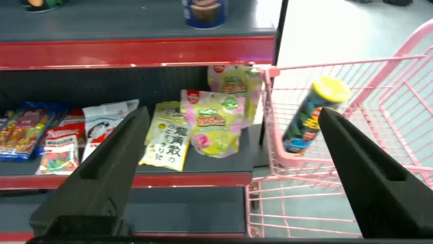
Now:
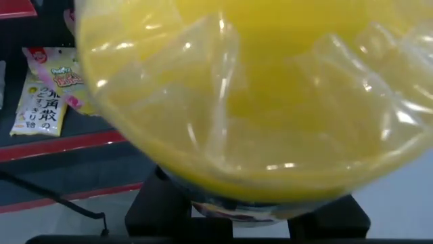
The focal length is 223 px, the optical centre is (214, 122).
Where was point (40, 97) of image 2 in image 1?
[167, 133]
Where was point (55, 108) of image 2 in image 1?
[180, 144]
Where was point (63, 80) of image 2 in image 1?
[204, 121]
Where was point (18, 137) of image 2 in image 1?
[147, 166]
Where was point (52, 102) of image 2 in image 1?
[177, 139]
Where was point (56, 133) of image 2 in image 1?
[179, 168]
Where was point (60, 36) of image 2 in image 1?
[192, 83]
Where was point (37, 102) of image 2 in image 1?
[165, 137]
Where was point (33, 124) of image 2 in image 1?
[161, 156]
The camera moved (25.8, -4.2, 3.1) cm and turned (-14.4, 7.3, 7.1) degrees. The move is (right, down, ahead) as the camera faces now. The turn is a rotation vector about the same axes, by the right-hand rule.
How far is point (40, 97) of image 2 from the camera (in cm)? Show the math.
Same point in image 1: (167, 133)
Lens distortion: small
Without the rotation = (167, 133) rotated by (14.4, -7.3, -7.1) degrees = (133, 84)
Disparity in x = 133 - 40 = 93 px
Pixels from centre = 133 - 214 = -81 px
Depth = (focal length * move right - pixels from centre * move ahead) / disparity = (223 * 25.8 - (-81) * 3.1) / 93 = (5753.4 - (-251.1)) / 93 = 6004.5 / 93 = 64.6 cm
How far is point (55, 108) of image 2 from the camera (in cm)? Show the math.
Same point in image 1: (180, 144)
Lens distortion: small
Without the rotation = (180, 144) rotated by (14.4, -7.3, -7.1) degrees = (149, 94)
Disparity in x = 149 - 55 = 94 px
Pixels from centre = 149 - 214 = -65 px
Depth = (focal length * move right - pixels from centre * move ahead) / disparity = (223 * 25.8 - (-65) * 3.1) / 94 = (5753.4 - (-201.5)) / 94 = 5954.9 / 94 = 63.3 cm
